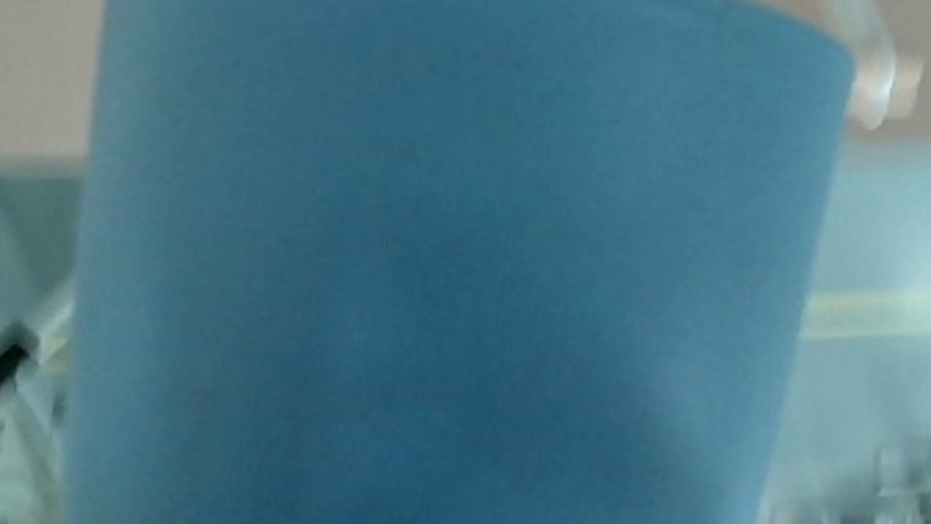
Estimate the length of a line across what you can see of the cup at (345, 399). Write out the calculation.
Physical size ≈ 6.3 cm
Edges: (73, 368), (773, 449)
Size in the image = √((773 − 73)² + (449 − 368)²) = 705 px
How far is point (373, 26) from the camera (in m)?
0.076
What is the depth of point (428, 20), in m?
0.076
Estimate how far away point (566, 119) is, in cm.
7.8
